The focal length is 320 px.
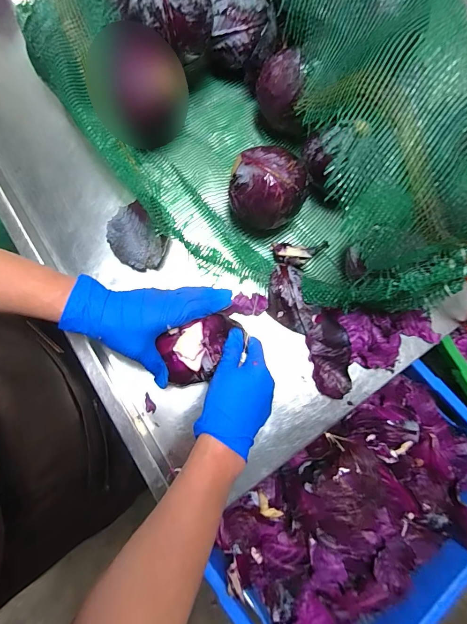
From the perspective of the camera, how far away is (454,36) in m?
0.360

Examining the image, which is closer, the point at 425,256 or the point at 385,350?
the point at 425,256

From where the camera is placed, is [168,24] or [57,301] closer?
[57,301]

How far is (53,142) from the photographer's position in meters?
0.498

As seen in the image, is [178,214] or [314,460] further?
[314,460]

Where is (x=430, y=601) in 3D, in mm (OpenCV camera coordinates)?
(370, 531, 709)

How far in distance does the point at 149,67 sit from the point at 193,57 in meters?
0.104

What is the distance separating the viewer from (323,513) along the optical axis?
0.593 metres

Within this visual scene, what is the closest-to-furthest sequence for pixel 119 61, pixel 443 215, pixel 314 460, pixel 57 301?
pixel 57 301 < pixel 119 61 < pixel 443 215 < pixel 314 460

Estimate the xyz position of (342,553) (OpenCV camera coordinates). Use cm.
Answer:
(19.9, 43.5, 67.9)

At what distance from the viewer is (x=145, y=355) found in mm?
369

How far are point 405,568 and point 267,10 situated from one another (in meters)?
1.021

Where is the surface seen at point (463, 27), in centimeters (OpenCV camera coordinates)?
(27.8, -35.1, 35.4)

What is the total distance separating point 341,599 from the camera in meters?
0.718

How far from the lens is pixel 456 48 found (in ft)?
1.203

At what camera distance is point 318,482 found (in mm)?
599

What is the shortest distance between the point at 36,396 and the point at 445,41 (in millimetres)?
637

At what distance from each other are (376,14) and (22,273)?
1.719ft

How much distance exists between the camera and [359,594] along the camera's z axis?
2.340 feet

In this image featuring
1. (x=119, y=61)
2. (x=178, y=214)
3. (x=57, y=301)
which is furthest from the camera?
(x=178, y=214)

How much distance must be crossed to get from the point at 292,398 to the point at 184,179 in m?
0.387

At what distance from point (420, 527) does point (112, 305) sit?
0.731m

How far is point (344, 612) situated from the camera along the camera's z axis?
2.342ft
